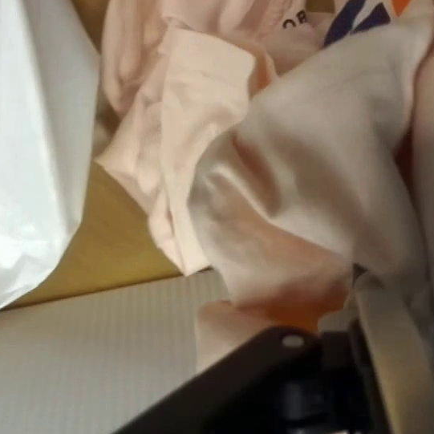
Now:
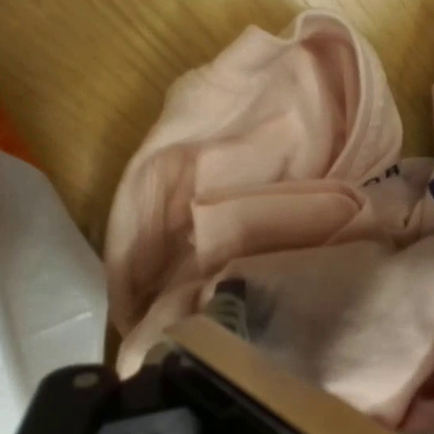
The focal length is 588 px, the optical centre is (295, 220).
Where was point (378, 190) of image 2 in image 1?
[290, 32]
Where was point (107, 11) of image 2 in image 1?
out of view
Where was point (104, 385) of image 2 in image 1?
on the gripper
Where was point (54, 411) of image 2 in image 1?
on the gripper
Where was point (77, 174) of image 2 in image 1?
out of view
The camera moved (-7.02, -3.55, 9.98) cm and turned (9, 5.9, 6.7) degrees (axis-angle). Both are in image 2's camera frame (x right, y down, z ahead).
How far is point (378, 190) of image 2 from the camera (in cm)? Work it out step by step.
In image 1: (290, 32)
Lens distortion: small
Without the rotation = (290, 32) rotated by (-9, -5.9, -6.7) degrees = (214, 134)
Disparity in x = 214 - 378 = -164 px
Pixels from centre = 214 - 295 = -81 px
Depth = (focal length · move right - pixels from centre · move ahead) / disparity = (588 · (-7.02) - (-81) · 9.98) / (-164) = (-4127.76 - (-808.38)) / (-164) = -3319.38 / (-164) = 20.2 cm
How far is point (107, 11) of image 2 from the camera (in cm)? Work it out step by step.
In image 1: out of view, so can't triangulate
Depth ≈ 15.7 cm
